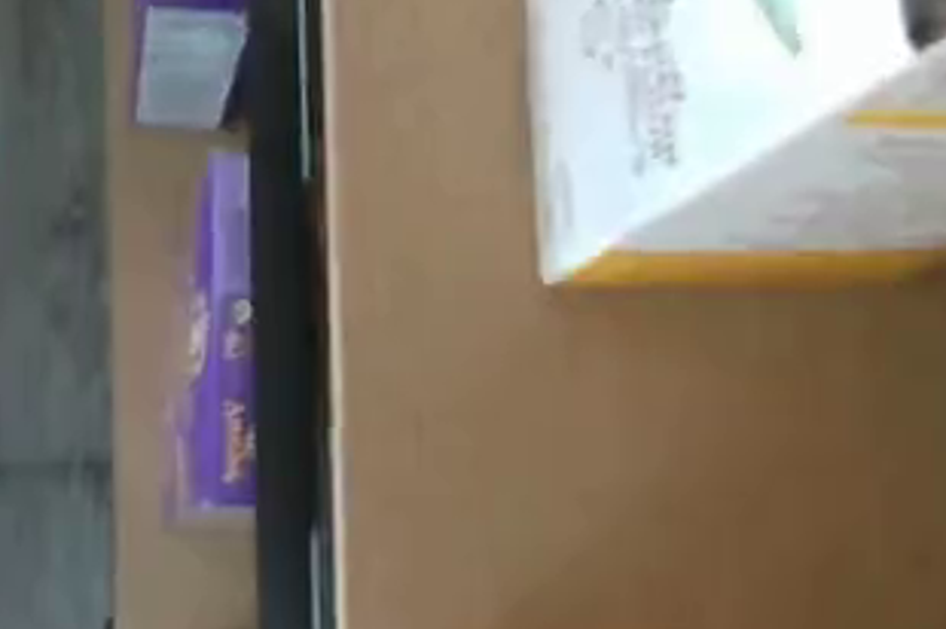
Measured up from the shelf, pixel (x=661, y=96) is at 0.056 m.
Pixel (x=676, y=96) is 0.061 m above the shelf.
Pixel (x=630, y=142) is 0.045 m above the shelf.
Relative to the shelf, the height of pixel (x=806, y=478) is 0.000 m.
